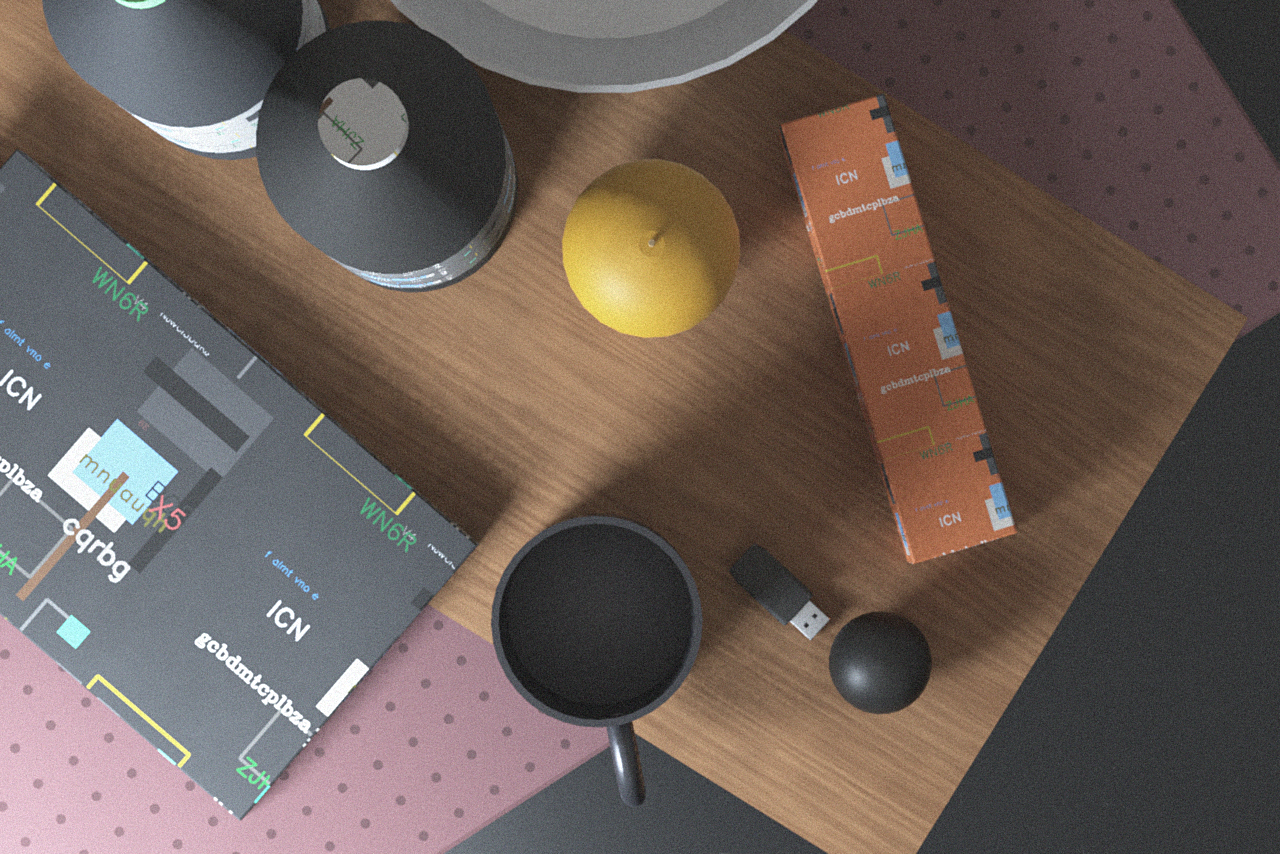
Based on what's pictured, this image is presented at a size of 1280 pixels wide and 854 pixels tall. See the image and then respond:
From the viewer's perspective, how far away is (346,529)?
161.9 cm

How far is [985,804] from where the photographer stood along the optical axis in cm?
227.0

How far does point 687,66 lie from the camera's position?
5.257ft

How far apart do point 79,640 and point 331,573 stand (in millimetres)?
108

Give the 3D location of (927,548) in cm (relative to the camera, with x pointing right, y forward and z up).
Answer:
(11.8, 160.2, -5.0)

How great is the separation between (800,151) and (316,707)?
1.001 feet

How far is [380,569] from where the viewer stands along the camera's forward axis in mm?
1619

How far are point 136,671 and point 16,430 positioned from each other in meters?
0.112

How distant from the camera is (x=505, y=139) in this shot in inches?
59.51

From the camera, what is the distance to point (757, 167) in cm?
164.2

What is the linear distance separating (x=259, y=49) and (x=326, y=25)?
212 mm

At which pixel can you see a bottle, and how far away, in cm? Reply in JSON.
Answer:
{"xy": [388, 155], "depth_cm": 133.0}

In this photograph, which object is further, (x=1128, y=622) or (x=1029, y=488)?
(x=1128, y=622)

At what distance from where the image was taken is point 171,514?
1619mm

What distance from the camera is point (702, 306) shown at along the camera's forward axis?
159.0 centimetres

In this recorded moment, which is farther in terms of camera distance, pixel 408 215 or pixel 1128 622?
pixel 1128 622

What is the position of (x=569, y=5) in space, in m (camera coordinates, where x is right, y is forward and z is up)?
(-0.030, 1.638, 0.177)

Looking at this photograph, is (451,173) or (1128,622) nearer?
(451,173)
